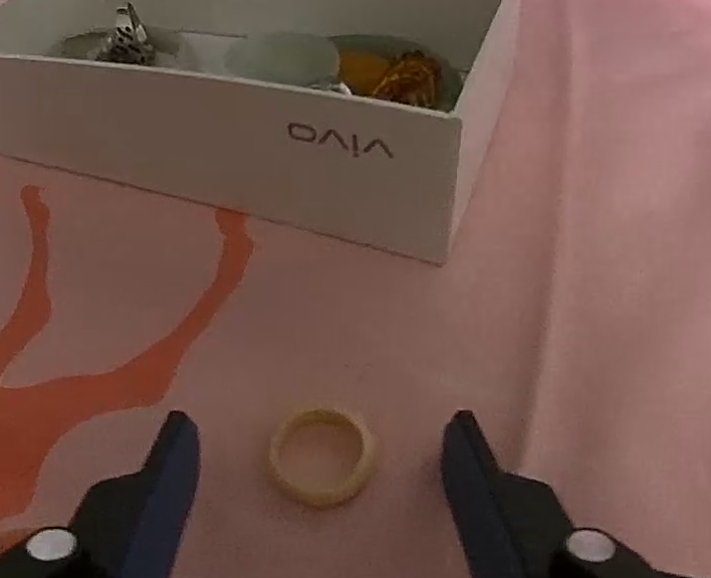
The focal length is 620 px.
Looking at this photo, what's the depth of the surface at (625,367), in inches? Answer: 5.4 in
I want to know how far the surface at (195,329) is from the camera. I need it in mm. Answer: 150 mm
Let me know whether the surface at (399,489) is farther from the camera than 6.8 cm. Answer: yes
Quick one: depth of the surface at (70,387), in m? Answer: 0.141 m
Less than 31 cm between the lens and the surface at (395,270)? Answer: yes
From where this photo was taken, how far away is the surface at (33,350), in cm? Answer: 14.7 cm
